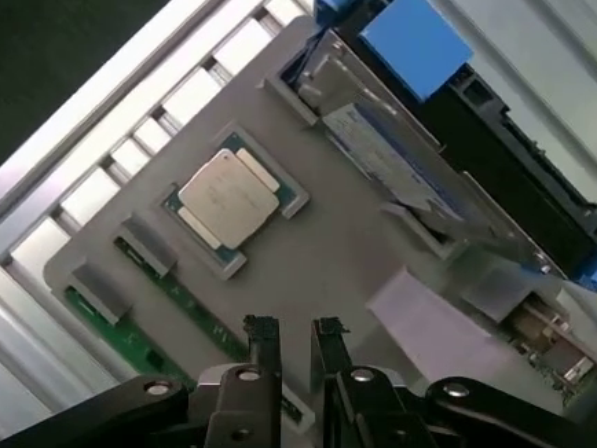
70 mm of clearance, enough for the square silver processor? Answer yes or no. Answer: Yes
